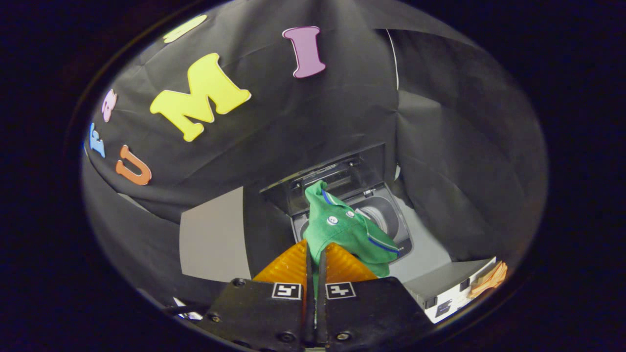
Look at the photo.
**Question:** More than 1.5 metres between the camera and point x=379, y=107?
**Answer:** No.

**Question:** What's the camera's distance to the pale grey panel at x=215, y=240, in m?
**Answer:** 0.341 metres.

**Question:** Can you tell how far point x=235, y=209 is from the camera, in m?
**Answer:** 0.392 metres.

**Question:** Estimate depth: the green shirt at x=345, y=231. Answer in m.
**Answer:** 0.136 metres.

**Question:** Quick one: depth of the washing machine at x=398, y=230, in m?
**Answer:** 0.424 metres.

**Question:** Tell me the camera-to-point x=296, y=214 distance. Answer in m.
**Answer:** 0.544 metres.

